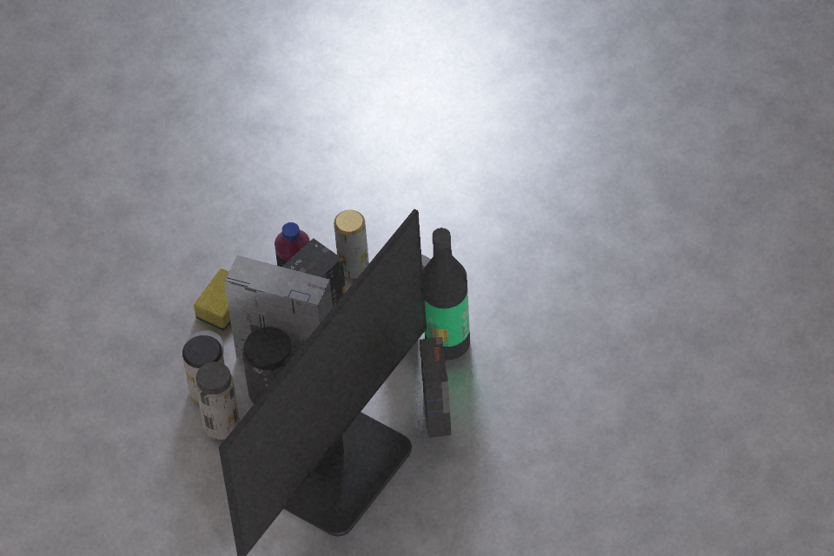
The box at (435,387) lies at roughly 5.00 meters from the camera.
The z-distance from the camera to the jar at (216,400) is 5.03 meters.
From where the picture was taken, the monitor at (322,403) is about 4.89 meters away.
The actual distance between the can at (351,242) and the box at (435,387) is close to 0.36 meters.
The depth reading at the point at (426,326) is 5.16 meters.
